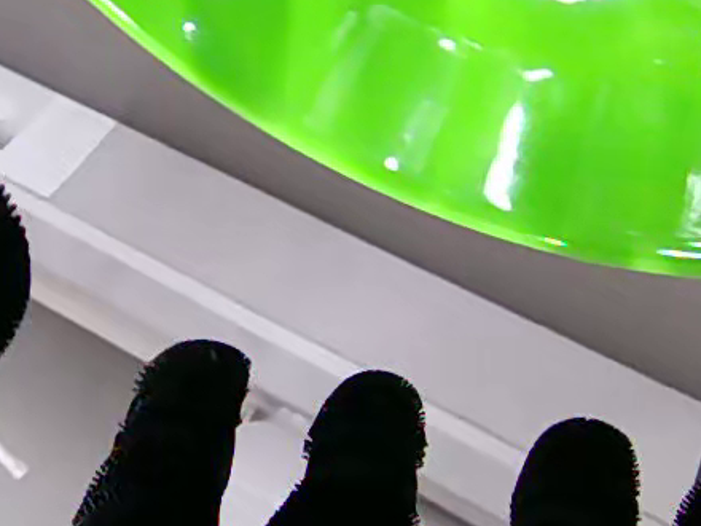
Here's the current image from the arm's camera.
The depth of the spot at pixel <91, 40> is 14.4 inches.
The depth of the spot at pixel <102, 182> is 17.0 inches.
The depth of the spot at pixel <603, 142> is 6.8 inches.
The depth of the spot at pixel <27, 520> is 13.9 inches.
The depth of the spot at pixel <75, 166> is 17.1 inches.
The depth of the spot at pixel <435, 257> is 15.9 inches.
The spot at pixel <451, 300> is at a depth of 16.4 inches.
